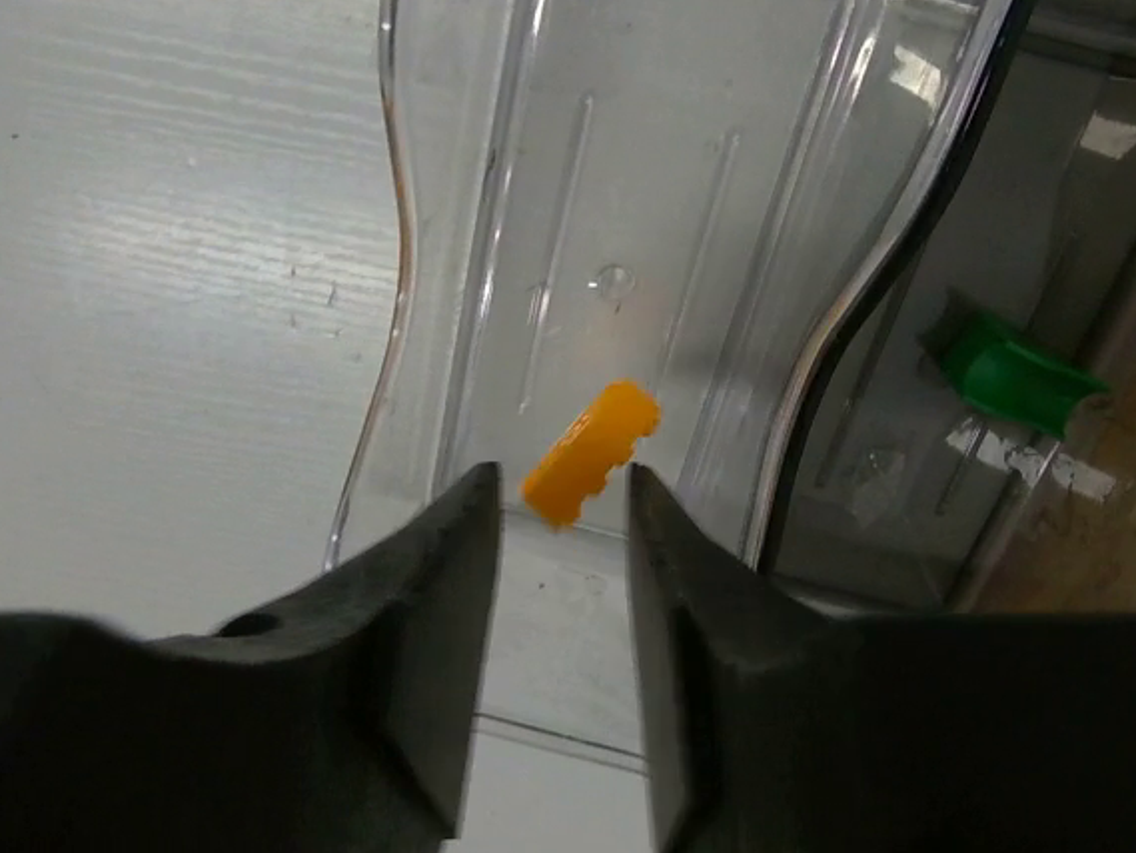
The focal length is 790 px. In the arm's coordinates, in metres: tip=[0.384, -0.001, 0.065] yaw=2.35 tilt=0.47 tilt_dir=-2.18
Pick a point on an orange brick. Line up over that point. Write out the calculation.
Orange brick: at (591, 452)
Going straight down, the gripper lands at: (569, 452)
Gap right in the picture: about 0.005 m
Gap up in the picture: about -0.001 m
Picture right, in the arm's axes = (cos(yaw), sin(yaw)) = (cos(2.35), sin(2.35)) = (-0.703, 0.711)
Picture up, in the arm's axes = (-sin(yaw), cos(yaw)) = (-0.711, -0.703)
Move = gap right * picture right + gap up * picture up = 0.005 * (-0.703, 0.711) + (-0.001) * (-0.711, -0.703) = (-0.003, 0.004) m
Goal = tip + move = (0.384, -0.001) + (-0.003, 0.004) = (0.381, 0.003) m
Distance to move = sqrt((-0.003)^2 + 0.004^2) = 0.005 m
Lined up before moving (within 0.02 m)? 0.005 < 0.02, so yes
